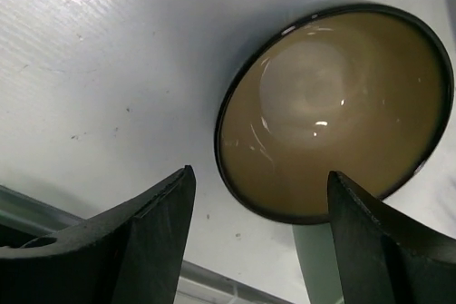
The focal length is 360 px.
To be level with the pale green cup near column 315, row 244, the gripper must still advance 0.7cm.
To line up with the pale green cup near column 315, row 244, the gripper must shift right.
